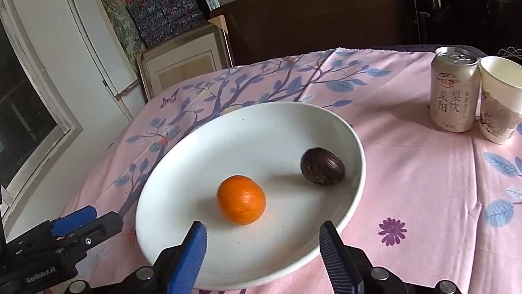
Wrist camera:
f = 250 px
What's the actual width across the orange at (241, 197)?

3.9 cm.

Estimate depth: the can.

18.6 cm.

Give an estimate of the distance between the can at (455, 79) and the orange at (241, 197).

24.9 cm.

